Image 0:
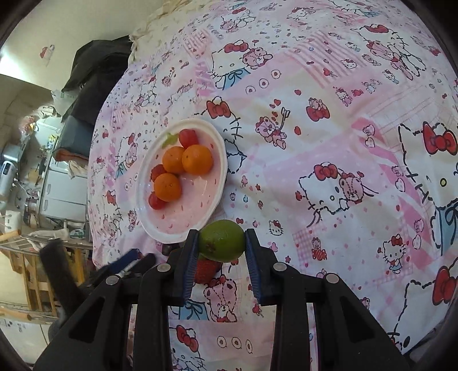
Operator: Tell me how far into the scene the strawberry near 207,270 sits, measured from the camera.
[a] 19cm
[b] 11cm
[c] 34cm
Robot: [a]
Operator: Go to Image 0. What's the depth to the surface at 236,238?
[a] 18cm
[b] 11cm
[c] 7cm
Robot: [b]
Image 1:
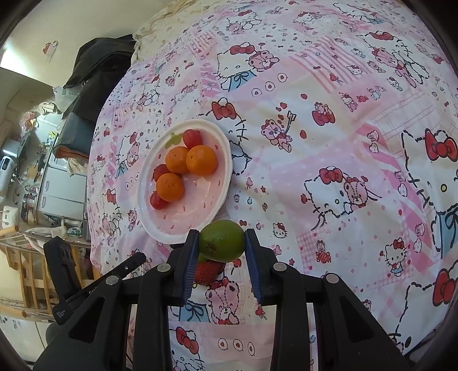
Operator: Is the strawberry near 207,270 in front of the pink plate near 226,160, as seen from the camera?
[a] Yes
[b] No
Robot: [a]
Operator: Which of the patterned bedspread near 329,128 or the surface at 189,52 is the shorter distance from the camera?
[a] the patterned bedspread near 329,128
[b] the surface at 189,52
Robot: [a]
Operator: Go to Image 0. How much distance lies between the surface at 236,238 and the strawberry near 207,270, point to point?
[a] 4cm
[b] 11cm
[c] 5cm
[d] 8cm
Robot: [b]
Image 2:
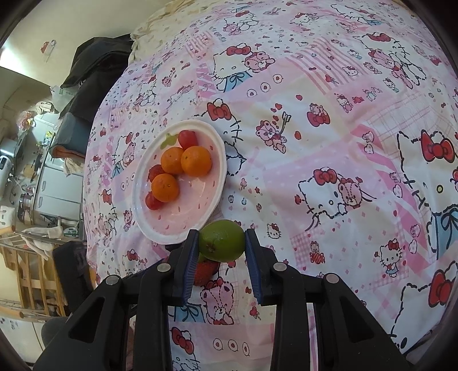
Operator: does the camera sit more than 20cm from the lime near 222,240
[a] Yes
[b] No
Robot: [b]
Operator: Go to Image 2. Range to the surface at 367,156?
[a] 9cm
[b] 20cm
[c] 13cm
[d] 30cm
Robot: [c]
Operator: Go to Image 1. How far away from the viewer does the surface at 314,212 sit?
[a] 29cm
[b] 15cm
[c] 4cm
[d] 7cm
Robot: [b]
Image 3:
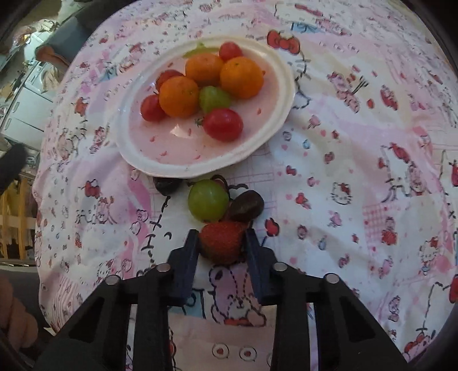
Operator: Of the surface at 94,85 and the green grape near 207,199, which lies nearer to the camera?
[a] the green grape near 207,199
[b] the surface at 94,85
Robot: [a]
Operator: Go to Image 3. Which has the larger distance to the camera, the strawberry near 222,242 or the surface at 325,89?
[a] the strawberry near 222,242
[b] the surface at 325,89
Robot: [b]
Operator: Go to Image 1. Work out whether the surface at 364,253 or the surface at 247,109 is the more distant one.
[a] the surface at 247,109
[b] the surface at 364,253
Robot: [a]
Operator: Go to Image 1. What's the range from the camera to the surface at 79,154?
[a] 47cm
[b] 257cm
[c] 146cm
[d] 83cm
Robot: [a]
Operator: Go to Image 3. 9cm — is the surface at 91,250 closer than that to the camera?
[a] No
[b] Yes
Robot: [a]
